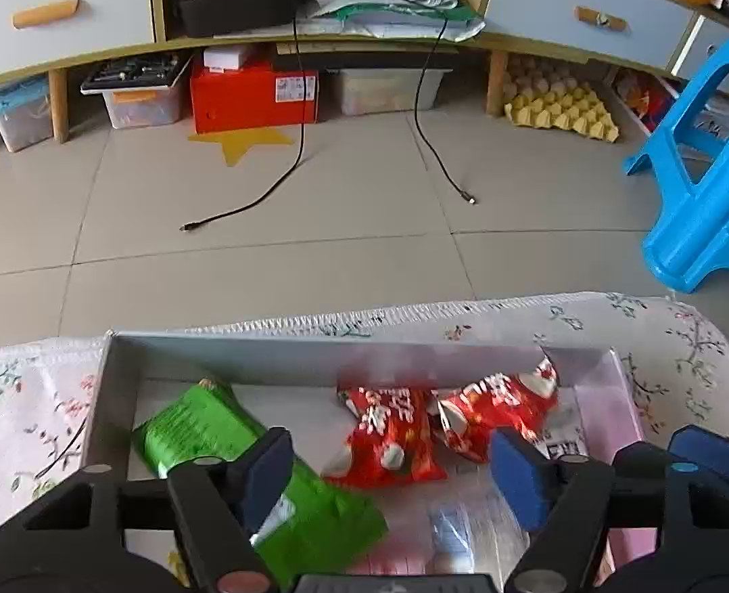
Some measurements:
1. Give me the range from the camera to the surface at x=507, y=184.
0.856 m
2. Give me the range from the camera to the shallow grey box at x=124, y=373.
0.208 m
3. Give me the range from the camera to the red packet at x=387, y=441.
0.199 m
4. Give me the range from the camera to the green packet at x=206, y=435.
0.181 m
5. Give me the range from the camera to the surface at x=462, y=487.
0.206 m
